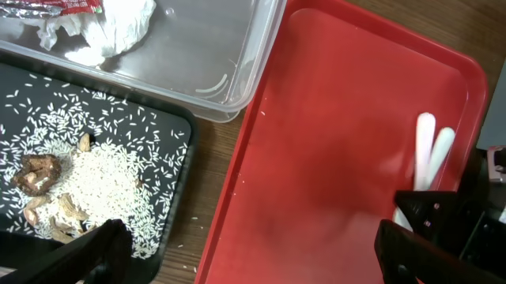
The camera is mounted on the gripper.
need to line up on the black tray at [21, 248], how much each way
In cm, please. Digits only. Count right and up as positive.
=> [-23.3, -13.5]
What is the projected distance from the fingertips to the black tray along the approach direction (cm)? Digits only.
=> 11.1
